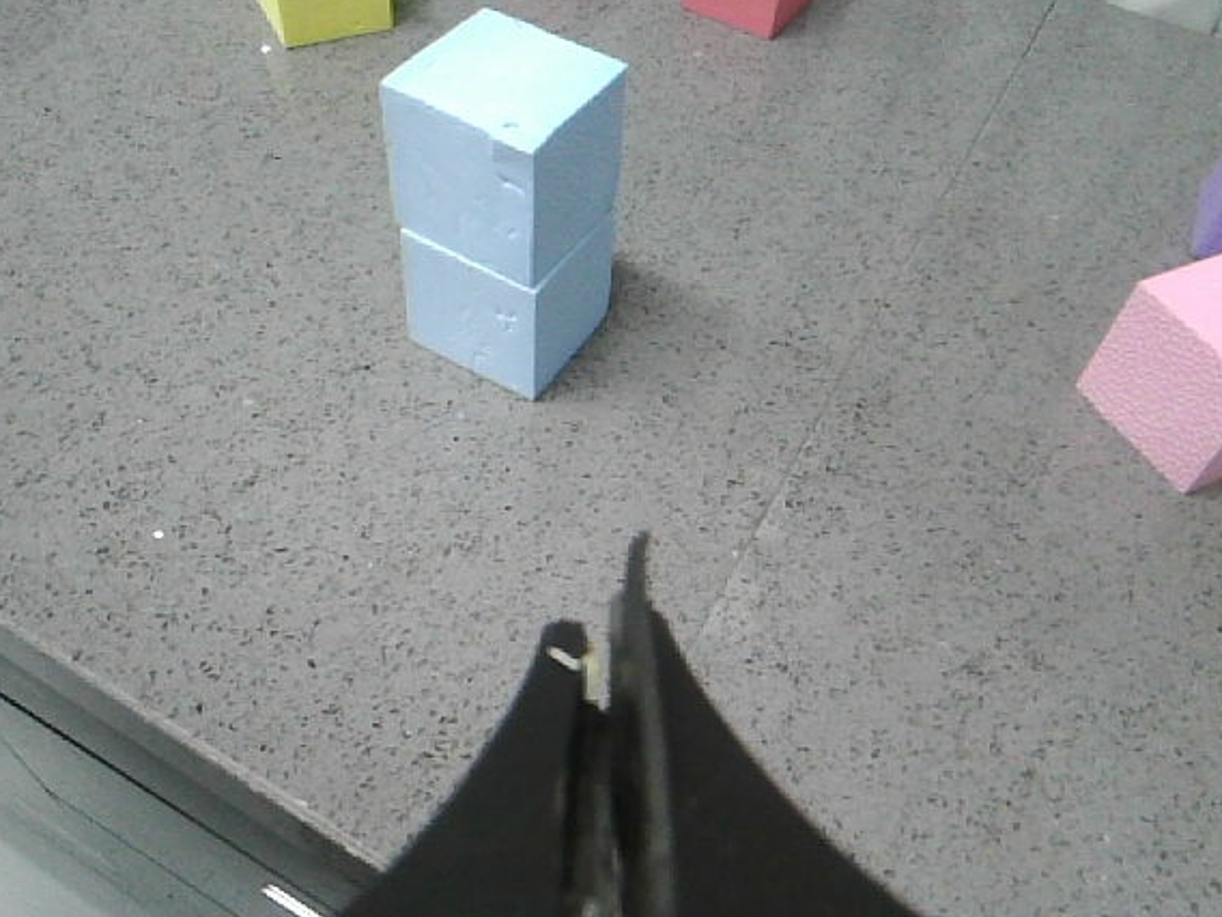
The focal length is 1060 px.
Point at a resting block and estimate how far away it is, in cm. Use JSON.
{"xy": [1184, 375], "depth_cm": 39.0}
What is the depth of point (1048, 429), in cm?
42.4
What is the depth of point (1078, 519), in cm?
39.6
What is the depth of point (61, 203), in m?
0.474
